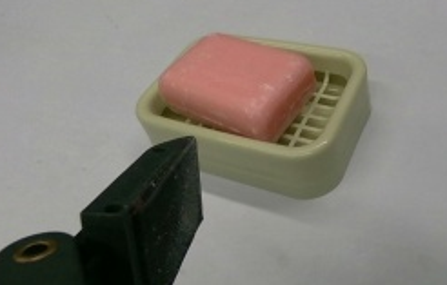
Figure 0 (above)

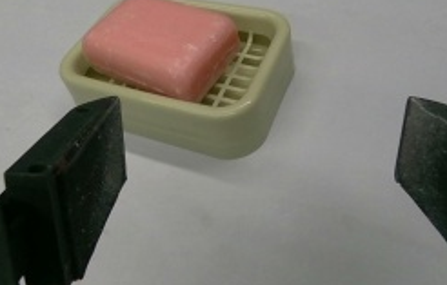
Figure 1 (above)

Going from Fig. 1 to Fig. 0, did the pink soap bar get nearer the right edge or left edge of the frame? Right edge
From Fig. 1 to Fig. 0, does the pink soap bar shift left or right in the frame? Right
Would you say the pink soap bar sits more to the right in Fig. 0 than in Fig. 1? Yes
